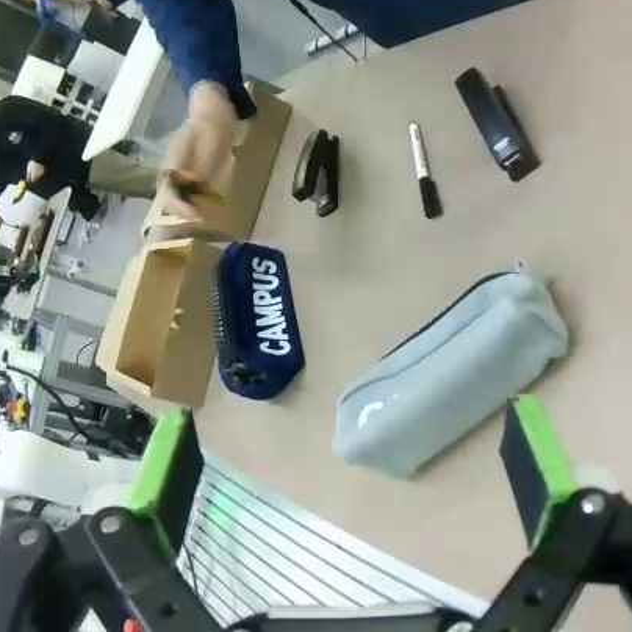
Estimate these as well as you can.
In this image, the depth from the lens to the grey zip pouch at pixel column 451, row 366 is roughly 40.0 centimetres.
